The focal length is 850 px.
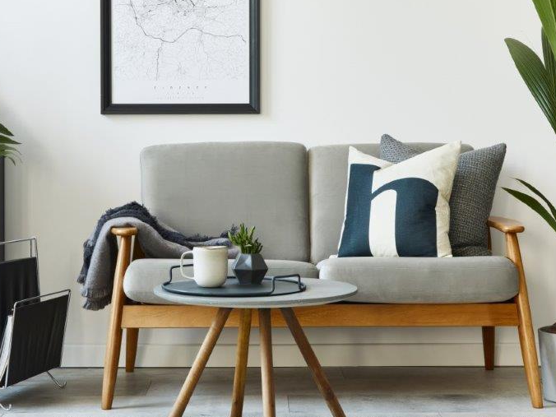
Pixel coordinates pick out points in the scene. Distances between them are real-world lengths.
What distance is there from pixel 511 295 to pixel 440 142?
86cm

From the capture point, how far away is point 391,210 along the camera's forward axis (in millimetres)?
3042

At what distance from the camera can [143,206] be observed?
10.4 ft

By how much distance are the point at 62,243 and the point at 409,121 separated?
1.51m

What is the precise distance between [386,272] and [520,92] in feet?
3.89

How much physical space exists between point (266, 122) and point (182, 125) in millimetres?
348

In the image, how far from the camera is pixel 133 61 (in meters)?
3.48

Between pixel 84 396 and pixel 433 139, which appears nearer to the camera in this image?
pixel 84 396

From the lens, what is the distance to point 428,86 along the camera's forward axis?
139 inches

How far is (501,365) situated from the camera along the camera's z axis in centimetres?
354

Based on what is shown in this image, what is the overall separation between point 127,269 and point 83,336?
0.84 meters

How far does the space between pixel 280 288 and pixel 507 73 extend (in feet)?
5.47

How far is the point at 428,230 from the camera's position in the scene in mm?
3024

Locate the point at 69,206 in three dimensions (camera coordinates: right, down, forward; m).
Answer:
(-0.86, -0.01, 3.51)

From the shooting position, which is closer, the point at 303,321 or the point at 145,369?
the point at 303,321

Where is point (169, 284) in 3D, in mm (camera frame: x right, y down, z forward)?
(-309, 216, 2423)

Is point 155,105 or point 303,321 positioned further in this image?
point 155,105

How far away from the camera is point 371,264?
2.80 meters

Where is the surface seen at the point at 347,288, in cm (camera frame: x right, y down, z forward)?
(20, 23, 244)

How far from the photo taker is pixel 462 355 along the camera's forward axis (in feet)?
11.6

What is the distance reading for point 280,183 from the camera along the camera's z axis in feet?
11.0
